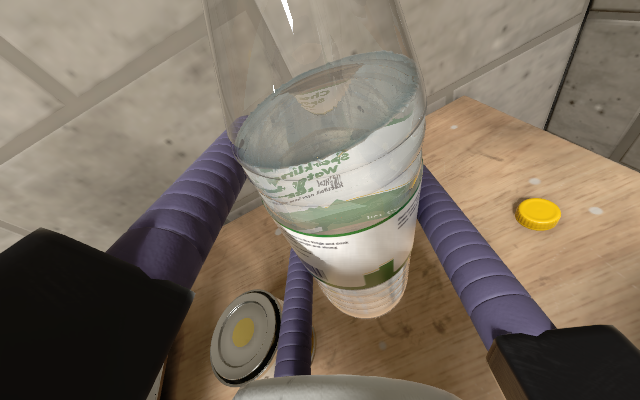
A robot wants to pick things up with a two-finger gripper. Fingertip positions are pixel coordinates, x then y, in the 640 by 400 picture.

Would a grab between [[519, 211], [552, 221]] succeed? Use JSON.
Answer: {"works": false, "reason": "too_narrow"}

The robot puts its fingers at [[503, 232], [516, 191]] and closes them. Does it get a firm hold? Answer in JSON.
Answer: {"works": false, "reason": "slips"}

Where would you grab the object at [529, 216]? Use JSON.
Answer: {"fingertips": [[502, 206], [574, 227]]}

